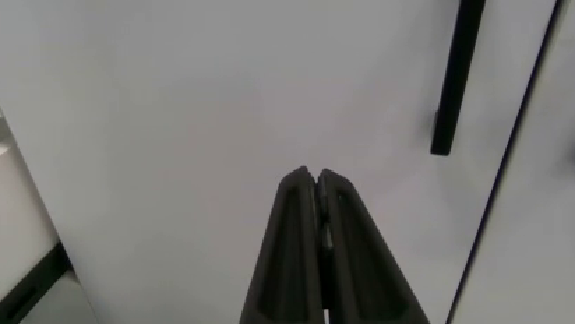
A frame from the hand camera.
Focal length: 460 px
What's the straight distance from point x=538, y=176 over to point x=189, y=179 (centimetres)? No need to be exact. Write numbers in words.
twenty-five centimetres

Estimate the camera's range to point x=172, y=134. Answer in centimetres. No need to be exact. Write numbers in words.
thirty-four centimetres

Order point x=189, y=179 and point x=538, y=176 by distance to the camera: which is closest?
point x=538, y=176

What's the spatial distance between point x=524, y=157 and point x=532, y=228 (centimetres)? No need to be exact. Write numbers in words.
six centimetres

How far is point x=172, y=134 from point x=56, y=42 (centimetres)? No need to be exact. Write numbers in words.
ten centimetres

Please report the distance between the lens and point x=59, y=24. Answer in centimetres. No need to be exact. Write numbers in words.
thirty-two centimetres

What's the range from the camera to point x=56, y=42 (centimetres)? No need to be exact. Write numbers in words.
thirty-two centimetres

